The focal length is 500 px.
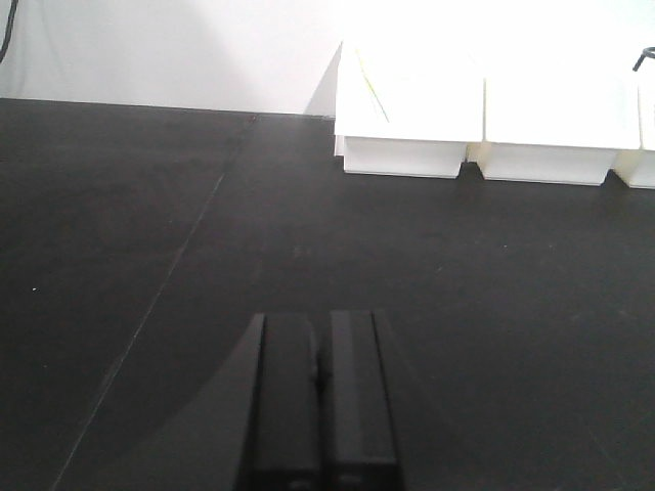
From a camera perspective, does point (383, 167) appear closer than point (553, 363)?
No

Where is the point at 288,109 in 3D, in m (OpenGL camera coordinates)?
(-0.045, 0.170, -0.761)

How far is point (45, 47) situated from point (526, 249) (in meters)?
0.706

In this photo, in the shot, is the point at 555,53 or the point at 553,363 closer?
the point at 553,363

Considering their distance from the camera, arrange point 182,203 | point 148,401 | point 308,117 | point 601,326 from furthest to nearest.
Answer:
point 308,117 → point 182,203 → point 601,326 → point 148,401

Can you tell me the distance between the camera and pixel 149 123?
0.696 m

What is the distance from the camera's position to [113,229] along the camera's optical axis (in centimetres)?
45.2

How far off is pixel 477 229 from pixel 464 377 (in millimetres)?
191

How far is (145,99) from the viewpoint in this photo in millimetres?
768

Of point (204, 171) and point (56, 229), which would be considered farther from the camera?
point (204, 171)

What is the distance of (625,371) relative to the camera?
1.075 feet

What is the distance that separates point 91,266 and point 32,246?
0.215 ft

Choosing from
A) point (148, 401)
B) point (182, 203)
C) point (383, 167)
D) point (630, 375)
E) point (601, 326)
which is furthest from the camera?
point (383, 167)

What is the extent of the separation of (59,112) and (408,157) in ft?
1.649

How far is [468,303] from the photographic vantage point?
1.244ft

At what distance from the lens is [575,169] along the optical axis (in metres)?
0.548

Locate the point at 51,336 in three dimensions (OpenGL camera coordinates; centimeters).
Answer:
(-17.5, -7.4, -33.3)

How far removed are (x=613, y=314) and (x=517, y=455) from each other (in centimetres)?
16.4

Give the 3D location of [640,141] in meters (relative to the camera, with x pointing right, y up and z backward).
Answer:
(0.328, 0.083, -0.521)

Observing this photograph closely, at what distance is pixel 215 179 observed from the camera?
1.807ft

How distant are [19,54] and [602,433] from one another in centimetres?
83.9

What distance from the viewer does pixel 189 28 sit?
2.335 ft

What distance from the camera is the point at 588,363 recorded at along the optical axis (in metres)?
0.332
